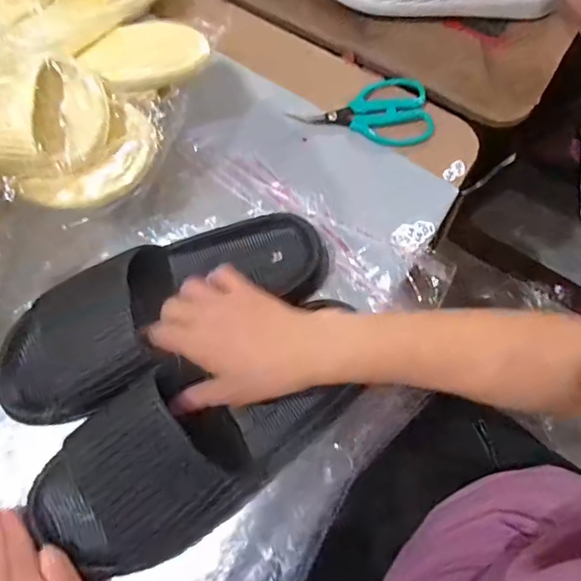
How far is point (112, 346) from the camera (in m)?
0.358
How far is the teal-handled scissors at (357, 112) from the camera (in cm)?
49.6
